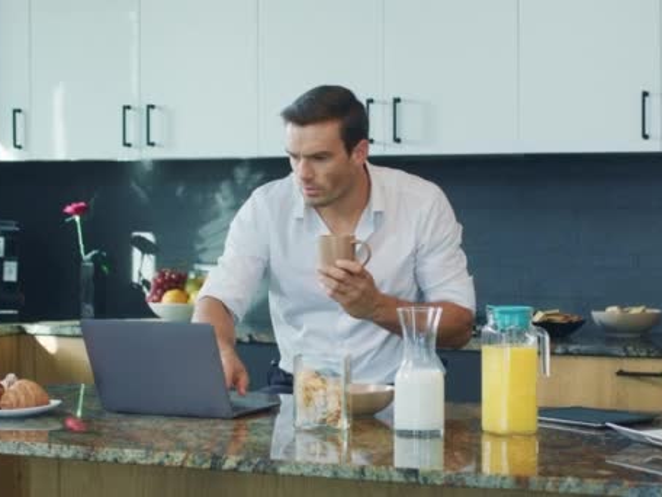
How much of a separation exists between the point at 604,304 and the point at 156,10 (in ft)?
6.04

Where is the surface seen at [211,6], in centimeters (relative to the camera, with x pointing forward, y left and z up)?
(449, 41, 83)

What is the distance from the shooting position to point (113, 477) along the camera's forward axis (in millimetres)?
2383

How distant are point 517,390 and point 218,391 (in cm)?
53

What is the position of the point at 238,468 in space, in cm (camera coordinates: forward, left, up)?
(195, 14, -33)

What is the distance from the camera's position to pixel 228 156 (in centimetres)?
447

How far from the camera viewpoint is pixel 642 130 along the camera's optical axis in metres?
4.01

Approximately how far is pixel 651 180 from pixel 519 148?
0.52m

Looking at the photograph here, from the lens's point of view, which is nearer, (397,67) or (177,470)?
(177,470)

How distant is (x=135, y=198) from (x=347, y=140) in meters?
2.26

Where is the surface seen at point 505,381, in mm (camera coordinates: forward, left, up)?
(2173, -289, -220)

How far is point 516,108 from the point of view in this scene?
413cm

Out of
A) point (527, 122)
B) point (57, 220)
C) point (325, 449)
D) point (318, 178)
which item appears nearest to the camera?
point (325, 449)

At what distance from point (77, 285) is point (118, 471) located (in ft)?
9.34

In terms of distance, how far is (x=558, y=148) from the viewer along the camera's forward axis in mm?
4102

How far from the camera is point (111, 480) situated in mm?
2385

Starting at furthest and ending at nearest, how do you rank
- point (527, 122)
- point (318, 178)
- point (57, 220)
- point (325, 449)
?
1. point (57, 220)
2. point (527, 122)
3. point (318, 178)
4. point (325, 449)

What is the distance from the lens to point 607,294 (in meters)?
4.40

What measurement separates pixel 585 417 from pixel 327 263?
1.77ft

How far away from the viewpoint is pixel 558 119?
13.4 feet

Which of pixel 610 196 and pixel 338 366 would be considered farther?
pixel 610 196

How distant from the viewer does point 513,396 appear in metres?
2.17

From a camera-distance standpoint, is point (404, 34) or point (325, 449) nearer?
point (325, 449)
